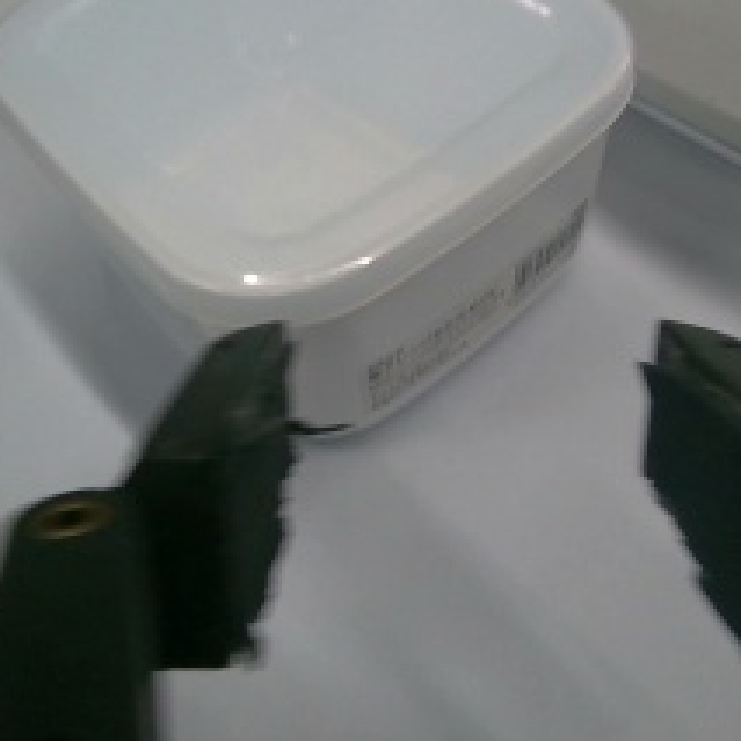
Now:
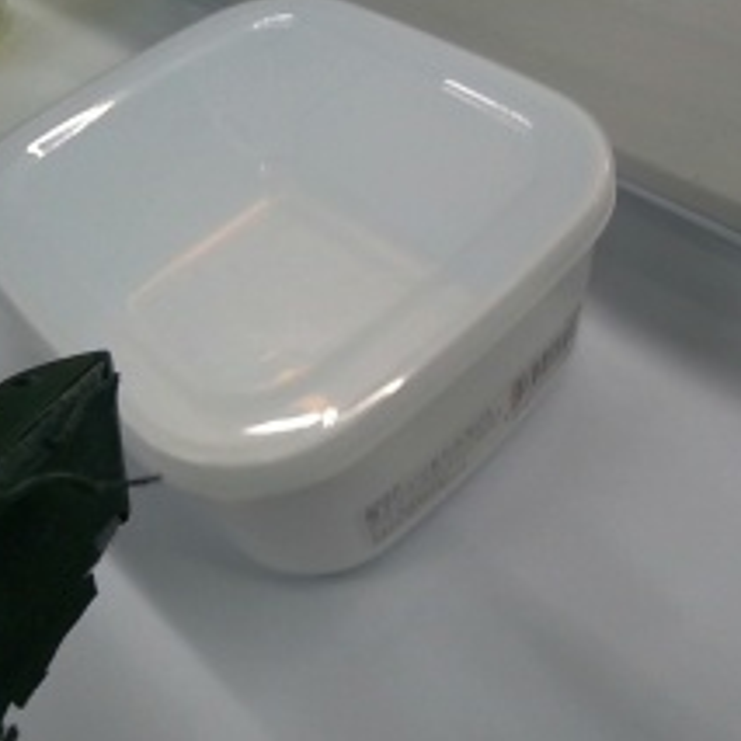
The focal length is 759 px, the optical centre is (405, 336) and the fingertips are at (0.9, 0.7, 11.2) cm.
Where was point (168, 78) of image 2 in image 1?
out of view
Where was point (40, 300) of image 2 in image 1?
[73, 153]
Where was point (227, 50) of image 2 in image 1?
out of view
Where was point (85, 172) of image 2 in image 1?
[112, 38]
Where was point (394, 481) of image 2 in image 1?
[397, 344]
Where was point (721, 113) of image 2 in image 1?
out of view
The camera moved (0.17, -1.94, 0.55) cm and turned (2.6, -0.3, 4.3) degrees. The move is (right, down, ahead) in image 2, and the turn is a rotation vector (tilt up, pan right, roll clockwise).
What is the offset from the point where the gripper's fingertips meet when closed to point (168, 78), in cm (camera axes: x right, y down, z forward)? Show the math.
Match in image 1: out of view, so can't triangulate
Depth ≈ 18.5 cm
Right of the camera = (x - centre x) · depth / focal length = (168 - 405) · 18.5 / 759 = -5.8 cm
Down from the camera = (y - centre y) · depth / focal length = (78 - 336) · 18.5 / 759 = -6.3 cm
From the fingertips = (right, down, depth) - fingertips = (-5.8, -6.3, 18.5) - (0.9, 0.7, 11.2) = (-6.7, -7.0, 7.3) cm
Would the fingertips close on that exact spot? no
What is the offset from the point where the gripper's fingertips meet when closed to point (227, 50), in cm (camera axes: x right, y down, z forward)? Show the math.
Match in image 1: out of view, so can't triangulate
Depth ≈ 19.0 cm
Right of the camera = (x - centre x) · depth / focal length = (227 - 405) · 19.0 / 759 = -4.5 cm
Down from the camera = (y - centre y) · depth / focal length = (50 - 336) · 19.0 / 759 = -7.2 cm
From the fingertips = (right, down, depth) - fingertips = (-4.5, -7.2, 19.0) - (0.9, 0.7, 11.2) = (-5.4, -7.9, 7.8) cm
Would the fingertips close on that exact spot? no
